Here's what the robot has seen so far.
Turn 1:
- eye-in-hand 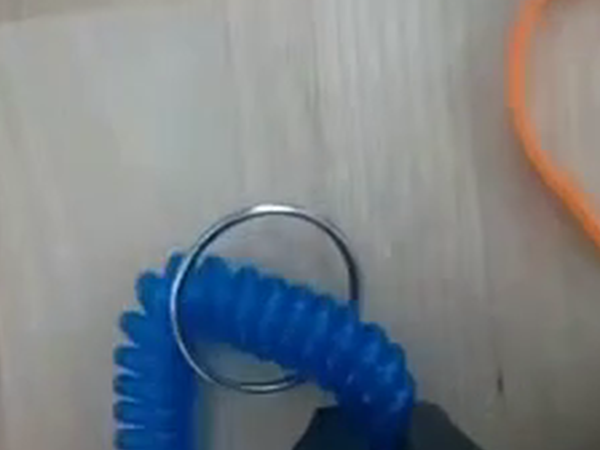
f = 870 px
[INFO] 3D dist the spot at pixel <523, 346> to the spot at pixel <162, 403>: 4.7 centimeters
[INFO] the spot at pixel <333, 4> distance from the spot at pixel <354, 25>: 0.4 centimeters
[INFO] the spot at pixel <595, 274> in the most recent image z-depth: 10.6 centimeters
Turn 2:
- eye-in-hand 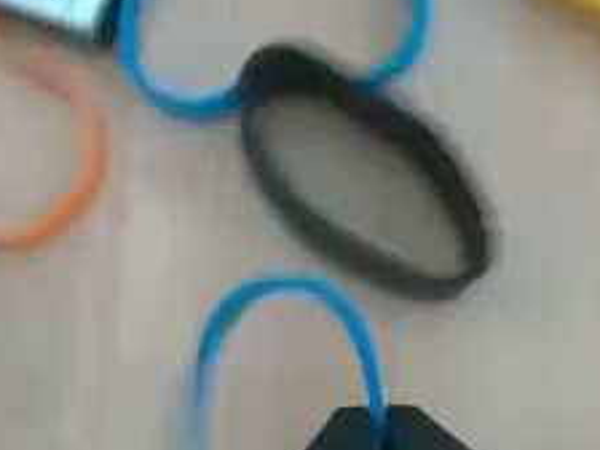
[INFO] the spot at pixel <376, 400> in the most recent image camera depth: 15.3 centimeters
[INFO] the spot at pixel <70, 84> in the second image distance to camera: 16.8 centimeters
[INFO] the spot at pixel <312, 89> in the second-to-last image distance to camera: 11.2 centimeters
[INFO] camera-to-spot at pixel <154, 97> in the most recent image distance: 16.6 centimeters
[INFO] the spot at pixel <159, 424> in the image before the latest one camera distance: 11.1 centimeters
